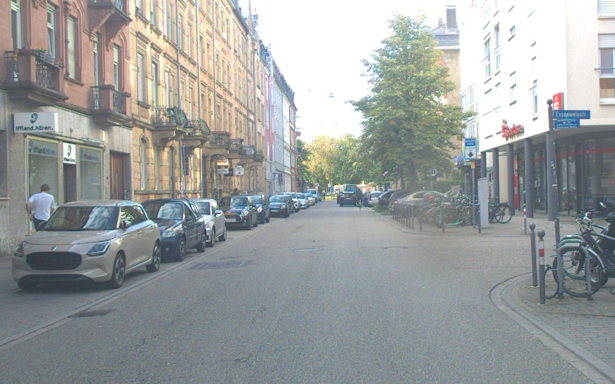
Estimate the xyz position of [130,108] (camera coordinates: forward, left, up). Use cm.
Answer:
(2646, 660, 298)

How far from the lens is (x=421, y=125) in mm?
44245

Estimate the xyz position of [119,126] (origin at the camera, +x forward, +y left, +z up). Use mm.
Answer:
(25867, 6845, 2280)

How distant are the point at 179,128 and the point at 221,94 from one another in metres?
18.4

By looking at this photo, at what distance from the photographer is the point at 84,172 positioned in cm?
2540

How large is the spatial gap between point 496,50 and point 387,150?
16.1 metres

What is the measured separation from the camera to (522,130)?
28.5m

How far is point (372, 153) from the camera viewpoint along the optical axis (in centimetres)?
4812

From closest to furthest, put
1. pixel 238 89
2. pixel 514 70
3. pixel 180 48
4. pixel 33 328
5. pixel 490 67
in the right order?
pixel 33 328 < pixel 514 70 < pixel 490 67 < pixel 180 48 < pixel 238 89

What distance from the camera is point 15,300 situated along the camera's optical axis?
38.0 feet

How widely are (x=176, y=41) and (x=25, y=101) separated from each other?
19.4m

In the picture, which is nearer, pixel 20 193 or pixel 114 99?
pixel 20 193

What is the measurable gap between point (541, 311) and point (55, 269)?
781 cm

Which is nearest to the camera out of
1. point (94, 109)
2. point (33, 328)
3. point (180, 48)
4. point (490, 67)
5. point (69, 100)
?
point (33, 328)

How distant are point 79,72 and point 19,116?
5.40m

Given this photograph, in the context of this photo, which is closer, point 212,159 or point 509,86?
point 509,86

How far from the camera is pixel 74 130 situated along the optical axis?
22.8 m

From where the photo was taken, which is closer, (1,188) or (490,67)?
(1,188)

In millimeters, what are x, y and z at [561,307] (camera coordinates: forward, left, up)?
(8739, -3271, -1422)

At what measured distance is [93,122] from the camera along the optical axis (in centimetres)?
2457

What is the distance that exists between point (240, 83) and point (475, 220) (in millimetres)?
38979

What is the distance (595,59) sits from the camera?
22753 millimetres

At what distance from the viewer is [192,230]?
1779 centimetres
